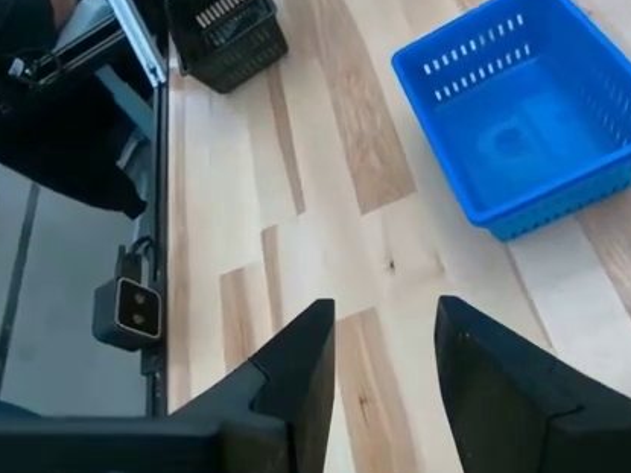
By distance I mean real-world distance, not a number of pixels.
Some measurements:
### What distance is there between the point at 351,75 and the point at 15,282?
220.9 centimeters

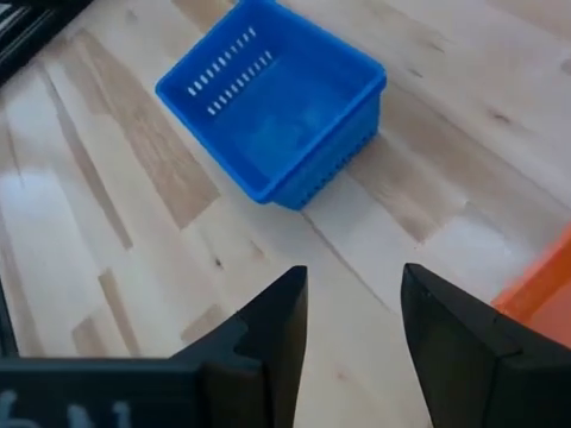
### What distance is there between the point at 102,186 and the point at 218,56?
18.2 centimeters

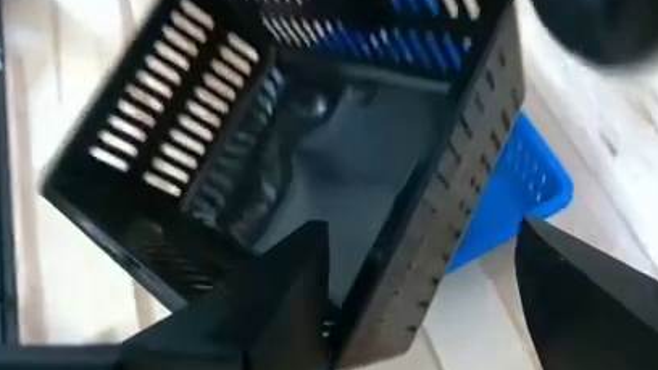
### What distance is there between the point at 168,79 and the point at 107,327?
23.9 centimeters

